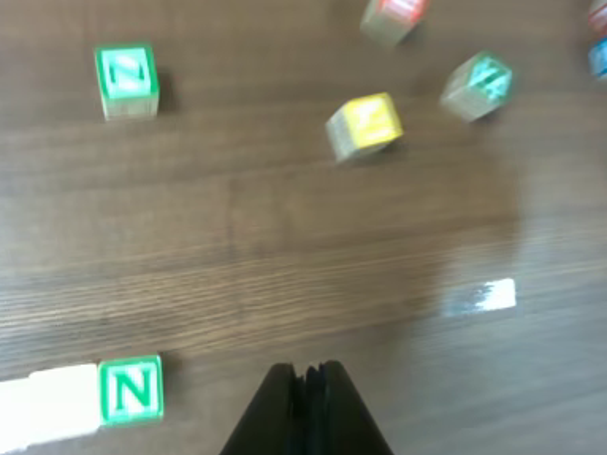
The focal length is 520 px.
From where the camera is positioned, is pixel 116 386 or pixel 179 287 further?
pixel 179 287

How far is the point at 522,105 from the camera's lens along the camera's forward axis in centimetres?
39.1

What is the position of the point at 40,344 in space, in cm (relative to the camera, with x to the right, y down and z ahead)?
(-13.7, 6.1, 27.0)

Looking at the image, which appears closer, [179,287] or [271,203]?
[179,287]

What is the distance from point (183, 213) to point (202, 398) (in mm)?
105

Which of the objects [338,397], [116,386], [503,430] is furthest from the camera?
[503,430]

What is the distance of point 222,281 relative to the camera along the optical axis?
0.303 m

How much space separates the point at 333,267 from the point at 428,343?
0.266ft

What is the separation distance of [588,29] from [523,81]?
9.5 cm

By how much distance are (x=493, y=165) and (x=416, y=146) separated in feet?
0.211

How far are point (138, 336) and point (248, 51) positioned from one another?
188 millimetres

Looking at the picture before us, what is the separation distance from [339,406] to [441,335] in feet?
0.924

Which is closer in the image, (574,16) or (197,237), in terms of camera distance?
(197,237)

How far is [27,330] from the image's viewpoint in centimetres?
27.0

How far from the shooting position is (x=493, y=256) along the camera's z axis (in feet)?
1.186

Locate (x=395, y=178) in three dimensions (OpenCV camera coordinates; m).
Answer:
(0.062, -0.033, 0.348)

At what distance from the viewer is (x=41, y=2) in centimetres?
29.8

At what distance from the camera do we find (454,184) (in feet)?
1.185

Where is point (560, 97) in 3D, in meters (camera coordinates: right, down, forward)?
(0.206, -0.104, 0.405)

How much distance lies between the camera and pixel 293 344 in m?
0.310

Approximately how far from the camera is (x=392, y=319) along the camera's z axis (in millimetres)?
331

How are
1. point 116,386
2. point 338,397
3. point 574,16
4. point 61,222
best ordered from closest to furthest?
point 338,397 → point 116,386 → point 61,222 → point 574,16

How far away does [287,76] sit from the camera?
0.337m
